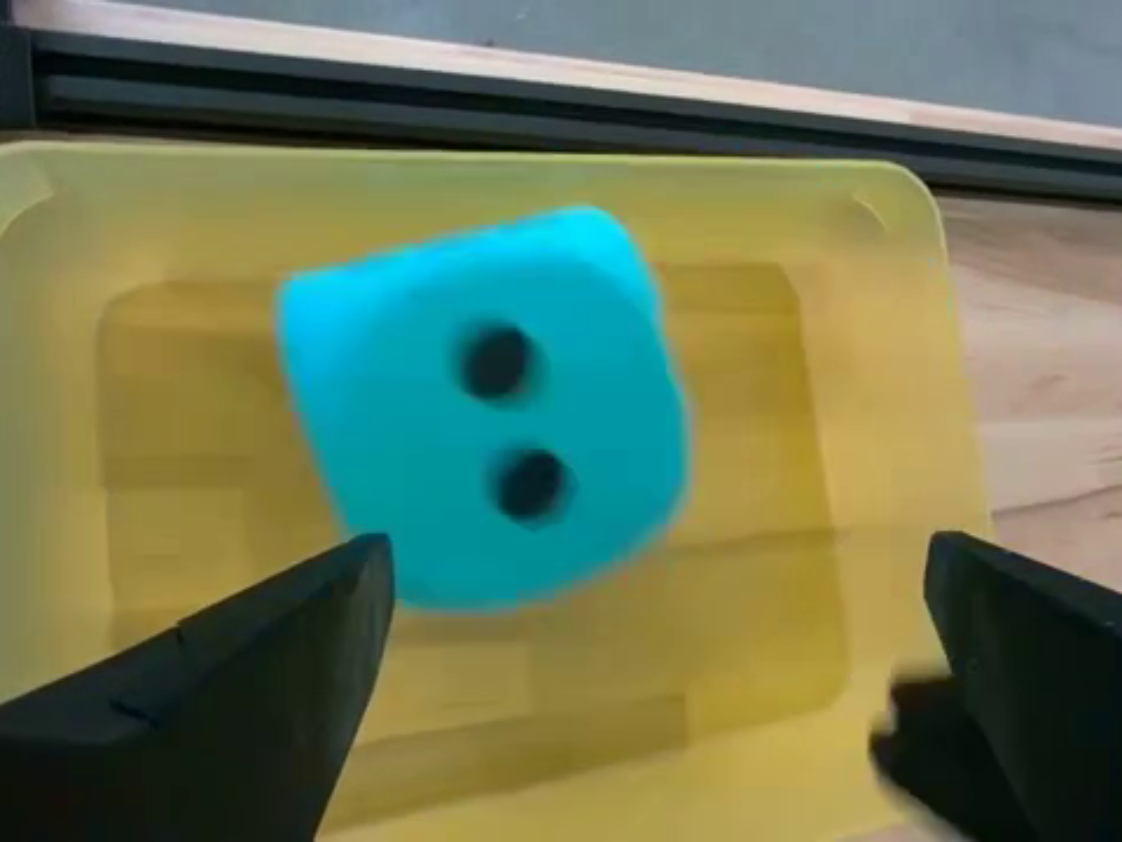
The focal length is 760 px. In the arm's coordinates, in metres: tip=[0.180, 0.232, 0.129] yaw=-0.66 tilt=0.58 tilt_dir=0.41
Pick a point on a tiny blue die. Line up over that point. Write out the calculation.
Tiny blue die: pixel (485, 387)
Going straight down, the gripper lands at: (556, 553)
Error right in the image ~ -0.018 m
Error up in the image ~ 0.035 m
Image right, in the arm's axes = (cos(yaw), sin(yaw)) = (cos(-0.66), sin(-0.66)) = (0.790, -0.613)
Image up, in the arm's axes = (-sin(yaw), cos(yaw)) = (0.613, 0.790)
Move = error right * image right + error up * image up = -0.018 * (0.790, -0.613) + 0.035 * (0.613, 0.790) = (0.007, 0.039) m
New position = tip + move = (0.180, 0.232) + (0.007, 0.039) = (0.187, 0.271) m
Distance to move = sqrt(0.007**2 + 0.039**2) = 0.040 m
Already lined up (within 0.02 m)? 0.040 >= 0.02, so no
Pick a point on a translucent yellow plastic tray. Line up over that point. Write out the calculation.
Translucent yellow plastic tray: pixel (650, 709)
Going straight down, the gripper lands at: (556, 553)
Error right in the image ~ 0.052 m
Error up in the image ~ -0.053 m
Image right, in the arm's axes = (cos(yaw), sin(yaw)) = (cos(-0.66), sin(-0.66)) = (0.790, -0.613)
Image up, in the arm's axes = (-sin(yaw), cos(yaw)) = (0.613, 0.790)
Move = error right * image right + error up * image up = 0.052 * (0.790, -0.613) + (-0.053) * (0.613, 0.790) = (0.009, -0.074) m
New position = tip + move = (0.180, 0.232) + (0.009, -0.074) = (0.189, 0.158) m
Distance to move = sqrt(0.009**2 + (-0.074)**2) = 0.075 m
Already lined up (within 0.02 m)? 0.075 >= 0.02, so no
